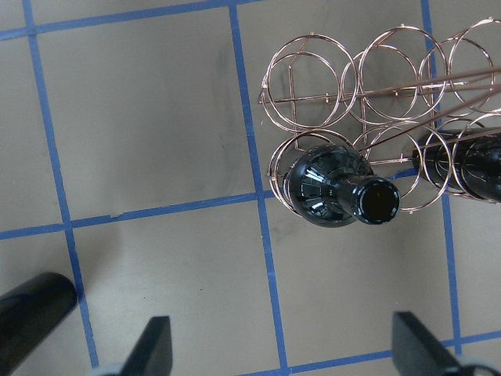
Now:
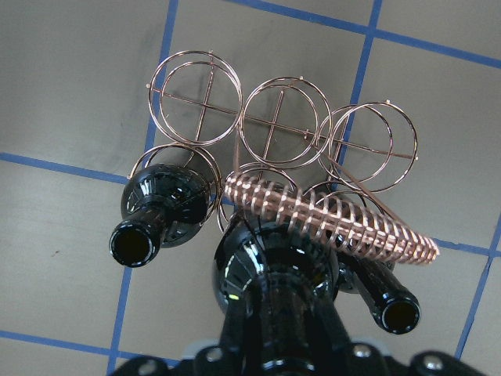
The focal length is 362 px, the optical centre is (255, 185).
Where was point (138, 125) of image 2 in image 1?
[238, 142]
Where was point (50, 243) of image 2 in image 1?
[192, 283]
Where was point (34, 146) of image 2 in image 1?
[149, 196]
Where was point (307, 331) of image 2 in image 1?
on the gripper
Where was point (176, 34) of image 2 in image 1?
[245, 44]
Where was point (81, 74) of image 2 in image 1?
[172, 113]
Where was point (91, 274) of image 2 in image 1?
[239, 300]
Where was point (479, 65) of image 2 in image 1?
out of view
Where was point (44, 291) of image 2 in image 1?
[200, 332]
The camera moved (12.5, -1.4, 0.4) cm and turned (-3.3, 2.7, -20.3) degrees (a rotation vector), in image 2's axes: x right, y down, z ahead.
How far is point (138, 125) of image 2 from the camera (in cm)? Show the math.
In image 1: (238, 142)
Lens distortion: small
With the camera's turn undone = (238, 142) rotated by (3.3, -2.7, 20.3) degrees = (241, 115)
Disparity in x = 241 − 138 = 103 px
Pixels from centre = 241 − 255 = -14 px
Depth = (focal length × move right − pixels from centre × move ahead) ÷ disparity = (362 × 12.5 − (-14) × 0.4) ÷ 103 = (4525 − (-5.6)) ÷ 103 = 4530.6 ÷ 103 = 44.0 cm
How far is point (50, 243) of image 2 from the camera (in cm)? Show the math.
In image 1: (192, 283)
Lens distortion: small
With the camera's turn undone = (192, 283) rotated by (3.3, -2.7, 20.3) degrees = (149, 232)
Disparity in x = 149 − 50 = 99 px
Pixels from centre = 149 − 255 = -106 px
Depth = (focal length × move right − pixels from centre × move ahead) ÷ disparity = (362 × 12.5 − (-106) × 0.4) ÷ 99 = (4525 − (-42.4)) ÷ 99 = 4567.4 ÷ 99 = 46.1 cm
